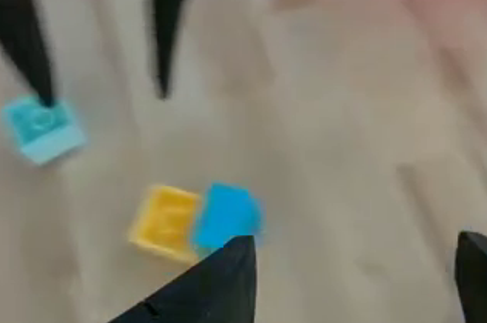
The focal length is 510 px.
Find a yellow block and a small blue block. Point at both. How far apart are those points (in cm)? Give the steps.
Yellow block: at (173, 205), depth ≈ 25.2 cm
Small blue block: at (47, 131), depth ≈ 26.9 cm
Gap across the image ≈ 8.3 cm
Depth gap = 26.9 - 25.2 = 1.7 cm
Total distance = √(gap across the image² + depth gap²) = √(8.3² + 1.7²) = 8.5 cm
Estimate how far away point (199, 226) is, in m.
0.236
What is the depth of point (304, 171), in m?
0.281
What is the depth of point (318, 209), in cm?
27.1
